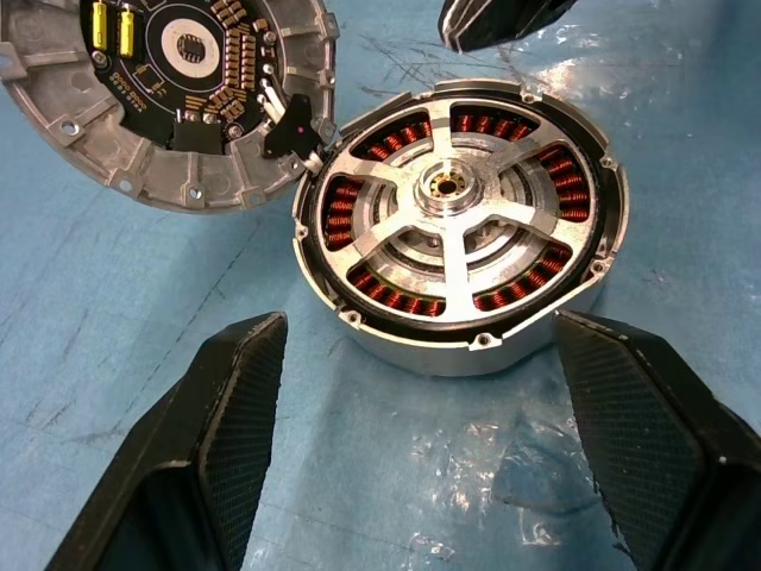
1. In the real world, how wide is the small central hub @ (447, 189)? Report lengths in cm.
The small central hub @ (447, 189): about 1.8 cm.
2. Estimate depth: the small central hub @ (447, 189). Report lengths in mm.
Somewhere near 142 mm.
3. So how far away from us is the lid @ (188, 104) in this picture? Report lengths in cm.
Looks like 13.2 cm.
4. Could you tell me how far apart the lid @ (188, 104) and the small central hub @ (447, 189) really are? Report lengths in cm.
About 7.9 cm apart.
